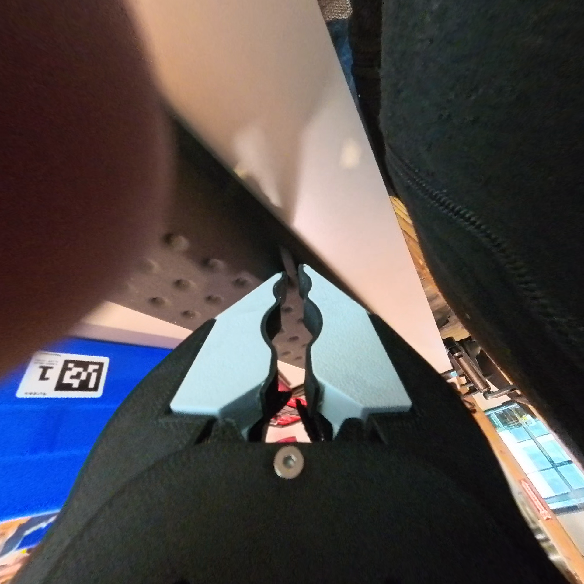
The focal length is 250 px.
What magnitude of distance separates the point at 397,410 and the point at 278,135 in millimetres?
117

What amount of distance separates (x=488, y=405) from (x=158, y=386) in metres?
6.248

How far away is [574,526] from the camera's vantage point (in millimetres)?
3735

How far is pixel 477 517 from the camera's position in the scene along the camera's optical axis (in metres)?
0.042

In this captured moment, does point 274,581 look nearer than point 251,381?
Yes

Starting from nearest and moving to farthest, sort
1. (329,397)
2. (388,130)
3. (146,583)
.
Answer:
(146,583) < (329,397) < (388,130)

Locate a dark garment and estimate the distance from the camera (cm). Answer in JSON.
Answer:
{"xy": [489, 189], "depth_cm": 6.4}

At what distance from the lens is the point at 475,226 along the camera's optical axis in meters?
0.070

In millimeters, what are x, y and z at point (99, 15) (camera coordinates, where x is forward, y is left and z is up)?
(71, 56, 81)

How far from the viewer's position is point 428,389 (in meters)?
0.067

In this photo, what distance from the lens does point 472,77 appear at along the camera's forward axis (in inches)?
2.30

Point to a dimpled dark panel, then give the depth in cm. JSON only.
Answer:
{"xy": [189, 284], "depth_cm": 13.8}

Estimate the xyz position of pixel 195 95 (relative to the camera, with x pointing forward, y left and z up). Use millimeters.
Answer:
(94, 37, 76)

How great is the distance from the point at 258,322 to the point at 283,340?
0.124m

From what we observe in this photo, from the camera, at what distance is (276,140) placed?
0.112 m

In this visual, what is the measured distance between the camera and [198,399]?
0.065m

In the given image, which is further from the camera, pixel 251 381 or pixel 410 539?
pixel 251 381

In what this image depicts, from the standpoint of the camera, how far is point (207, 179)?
10.3cm

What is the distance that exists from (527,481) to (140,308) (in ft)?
18.401
